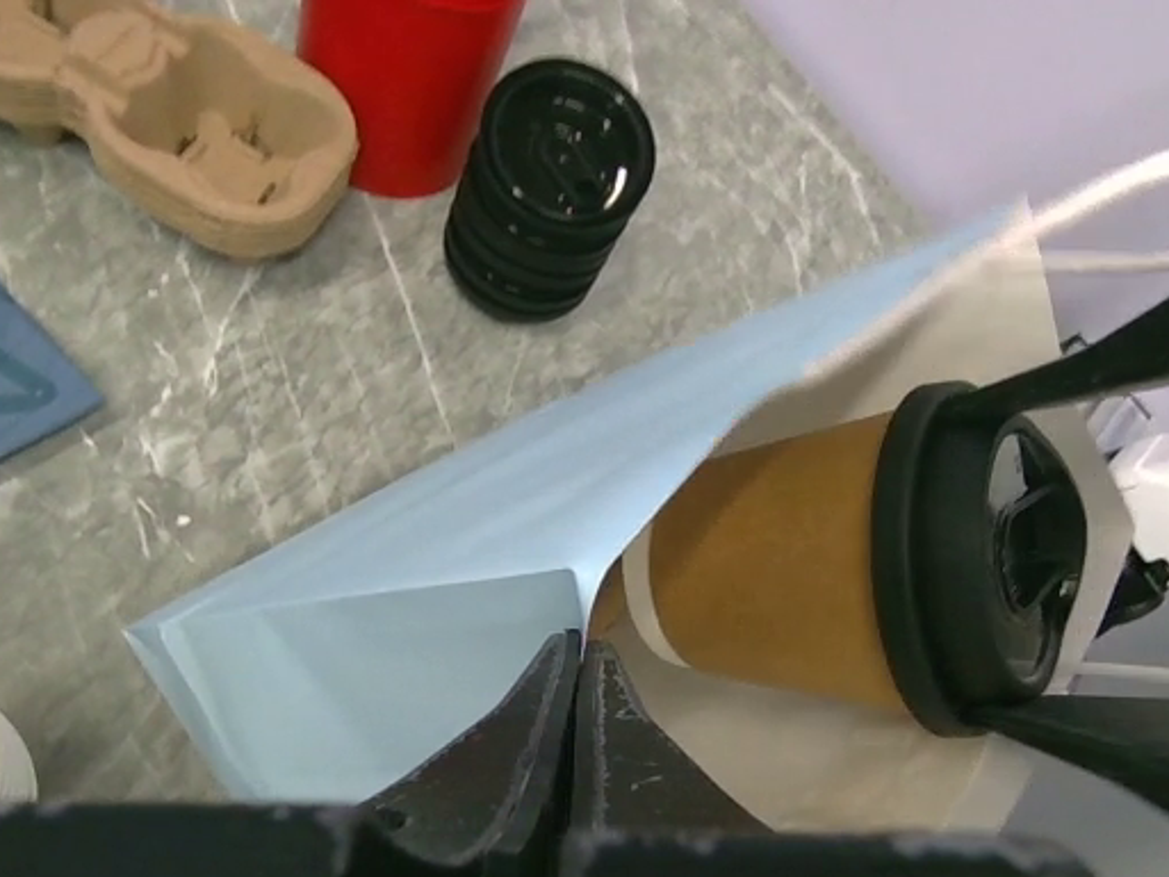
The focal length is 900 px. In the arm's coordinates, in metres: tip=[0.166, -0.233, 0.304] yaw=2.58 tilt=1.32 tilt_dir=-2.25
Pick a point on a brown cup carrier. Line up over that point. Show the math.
Brown cup carrier: pixel (203, 119)
Going straight down, the gripper lands at: (335, 829)
Error right in the picture ~ -0.119 m
Error up in the picture ~ 0.337 m
Picture right, in the arm's axes = (cos(yaw), sin(yaw)) = (cos(2.58), sin(2.58)) = (-0.846, 0.533)
Picture up, in the arm's axes = (-sin(yaw), cos(yaw)) = (-0.533, -0.846)
Move = error right * picture right + error up * picture up = -0.119 * (-0.846, 0.533) + 0.337 * (-0.533, -0.846) = (-0.079, -0.349) m
Goal = tip + move = (0.166, -0.233) + (-0.079, -0.349) = (0.087, -0.582) m
Distance to move = sqrt((-0.079)**2 + (-0.349)**2) = 0.358 m
Lined up already (within 0.02 m)? 0.358 >= 0.02, so no
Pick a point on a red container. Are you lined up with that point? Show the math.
Red container: pixel (411, 62)
Going straight down, the gripper lands at: (335, 829)
Error right in the picture ~ -0.029 m, ignoring height (the point only appears right of the landing spot because of the viewpoint)
Error up in the picture ~ 0.346 m
Picture right, in the arm's axes = (cos(yaw), sin(yaw)) = (cos(2.58), sin(2.58)) = (-0.846, 0.533)
Picture up, in the arm's axes = (-sin(yaw), cos(yaw)) = (-0.533, -0.846)
Move = error right * picture right + error up * picture up = -0.029 * (-0.846, 0.533) + 0.346 * (-0.533, -0.846) = (-0.160, -0.308) m
Goal = tip + move = (0.166, -0.233) + (-0.160, -0.308) = (0.006, -0.541) m
Distance to move = sqrt((-0.160)**2 + (-0.308)**2) = 0.347 m
Lined up (within 0.02 m)? 0.347 >= 0.02, so no
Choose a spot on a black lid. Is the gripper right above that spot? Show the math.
Black lid: pixel (568, 149)
Going straight down, the gripper lands at: (335, 829)
Error right in the picture ~ 0.055 m
Error up in the picture ~ 0.329 m
Picture right, in the arm's axes = (cos(yaw), sin(yaw)) = (cos(2.58), sin(2.58)) = (-0.846, 0.533)
Picture up, in the arm's axes = (-sin(yaw), cos(yaw)) = (-0.533, -0.846)
Move = error right * picture right + error up * picture up = 0.055 * (-0.846, 0.533) + 0.329 * (-0.533, -0.846) = (-0.222, -0.249) m
Goal = tip + move = (0.166, -0.233) + (-0.222, -0.249) = (-0.056, -0.482) m
Distance to move = sqrt((-0.222)**2 + (-0.249)**2) = 0.334 m
Lined up (within 0.02 m)? 0.334 >= 0.02, so no
